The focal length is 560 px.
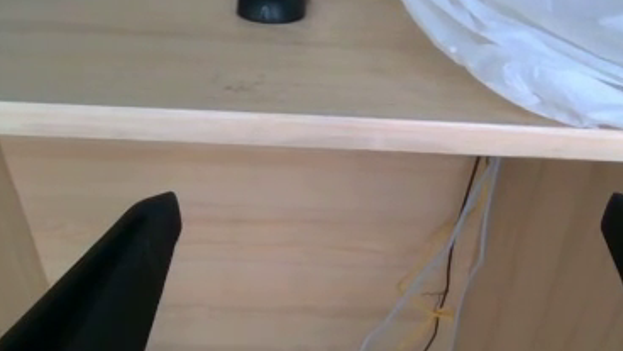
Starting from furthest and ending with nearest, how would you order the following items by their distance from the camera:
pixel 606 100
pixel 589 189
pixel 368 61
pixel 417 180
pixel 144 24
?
pixel 417 180
pixel 589 189
pixel 144 24
pixel 368 61
pixel 606 100

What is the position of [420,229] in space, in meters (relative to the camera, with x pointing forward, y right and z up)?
(0.838, 0.166, -0.085)

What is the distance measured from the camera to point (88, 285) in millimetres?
98

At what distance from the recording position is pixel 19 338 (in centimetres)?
8.5

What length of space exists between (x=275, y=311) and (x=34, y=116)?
709 mm

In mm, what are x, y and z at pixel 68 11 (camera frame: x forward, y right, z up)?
(424, -177, 118)

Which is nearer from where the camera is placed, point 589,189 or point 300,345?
point 589,189

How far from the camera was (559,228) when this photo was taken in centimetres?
57.6

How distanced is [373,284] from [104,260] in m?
0.826

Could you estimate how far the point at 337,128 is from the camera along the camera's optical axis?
281mm

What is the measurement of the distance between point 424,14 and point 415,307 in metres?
0.688

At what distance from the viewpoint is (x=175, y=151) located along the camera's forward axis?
79.3 cm

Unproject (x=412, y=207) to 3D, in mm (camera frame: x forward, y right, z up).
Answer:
(818, 149, -50)

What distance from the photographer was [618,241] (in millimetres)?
122

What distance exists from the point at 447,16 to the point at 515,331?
1.672 ft

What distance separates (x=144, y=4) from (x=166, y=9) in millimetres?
22

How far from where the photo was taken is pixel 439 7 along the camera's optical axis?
0.994ft

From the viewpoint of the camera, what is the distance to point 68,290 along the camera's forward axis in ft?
0.313

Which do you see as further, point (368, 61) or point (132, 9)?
point (132, 9)

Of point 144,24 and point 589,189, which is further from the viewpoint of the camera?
point 589,189

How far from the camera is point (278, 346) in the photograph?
39.11 inches

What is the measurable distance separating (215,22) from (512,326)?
20.83 inches

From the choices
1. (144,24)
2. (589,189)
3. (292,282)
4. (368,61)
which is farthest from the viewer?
(292,282)
